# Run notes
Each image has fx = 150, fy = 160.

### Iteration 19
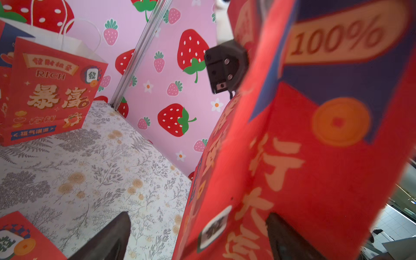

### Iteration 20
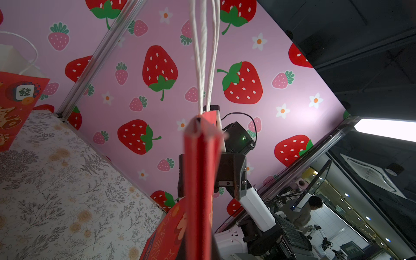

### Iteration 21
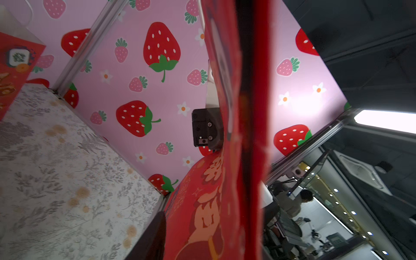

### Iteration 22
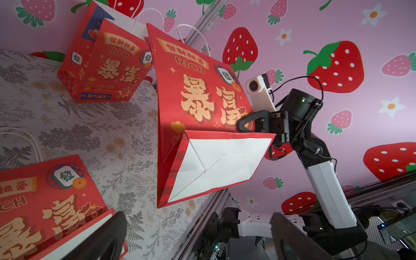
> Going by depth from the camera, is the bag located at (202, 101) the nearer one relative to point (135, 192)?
Yep
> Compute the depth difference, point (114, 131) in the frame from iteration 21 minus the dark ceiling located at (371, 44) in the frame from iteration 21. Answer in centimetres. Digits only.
-77.2
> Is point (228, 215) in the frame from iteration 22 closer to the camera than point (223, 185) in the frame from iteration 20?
Nope
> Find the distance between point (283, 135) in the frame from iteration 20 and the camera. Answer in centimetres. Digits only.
64.5
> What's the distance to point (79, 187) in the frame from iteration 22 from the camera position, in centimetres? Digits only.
35.1
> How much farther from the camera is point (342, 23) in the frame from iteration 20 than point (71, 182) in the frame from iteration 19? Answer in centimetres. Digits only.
136.9
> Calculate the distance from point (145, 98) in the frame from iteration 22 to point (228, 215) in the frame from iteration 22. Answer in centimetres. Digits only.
62.4
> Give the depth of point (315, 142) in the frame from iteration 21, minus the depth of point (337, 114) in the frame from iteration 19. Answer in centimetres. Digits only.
57.2
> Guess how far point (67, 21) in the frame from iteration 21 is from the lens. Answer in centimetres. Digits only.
52.1
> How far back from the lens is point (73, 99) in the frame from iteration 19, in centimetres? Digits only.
44.4
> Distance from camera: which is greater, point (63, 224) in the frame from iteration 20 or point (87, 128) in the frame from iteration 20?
point (87, 128) in the frame from iteration 20
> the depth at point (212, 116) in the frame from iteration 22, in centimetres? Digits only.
22.1
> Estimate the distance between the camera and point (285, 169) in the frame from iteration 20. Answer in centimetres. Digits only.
68.0
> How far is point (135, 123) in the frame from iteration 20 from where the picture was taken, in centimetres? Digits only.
71.1
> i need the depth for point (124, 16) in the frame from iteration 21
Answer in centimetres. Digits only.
60.9
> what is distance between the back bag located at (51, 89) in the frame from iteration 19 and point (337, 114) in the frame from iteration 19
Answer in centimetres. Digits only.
56.2
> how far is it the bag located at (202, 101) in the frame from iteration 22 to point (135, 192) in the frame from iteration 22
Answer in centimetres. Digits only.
37.0
